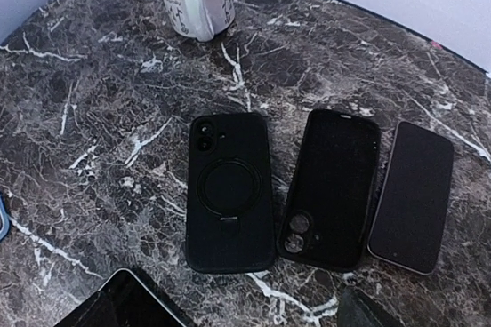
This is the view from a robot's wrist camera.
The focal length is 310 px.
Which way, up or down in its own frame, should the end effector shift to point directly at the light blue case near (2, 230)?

down

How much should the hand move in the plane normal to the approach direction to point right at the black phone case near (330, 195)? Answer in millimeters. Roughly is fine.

right by 90 millimeters; down by 53 millimeters

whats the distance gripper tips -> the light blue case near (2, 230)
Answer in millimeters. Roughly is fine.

317 millimeters

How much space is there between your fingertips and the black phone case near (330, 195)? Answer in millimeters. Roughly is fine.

186 millimeters

